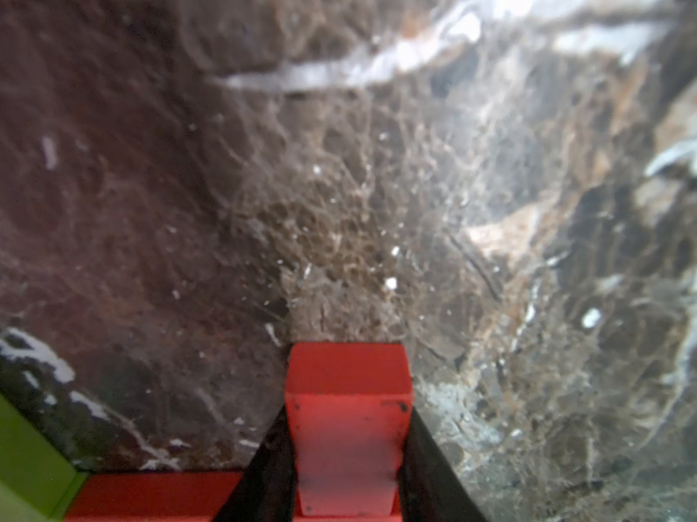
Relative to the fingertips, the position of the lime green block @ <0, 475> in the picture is lower.
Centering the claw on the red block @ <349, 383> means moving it 0.0 in right and 1.2 in up.
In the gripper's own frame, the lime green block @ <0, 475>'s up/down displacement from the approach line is 0.3 in down.
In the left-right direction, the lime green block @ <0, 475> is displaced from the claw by 4.1 in left.
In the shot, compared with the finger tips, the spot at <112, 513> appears lower.
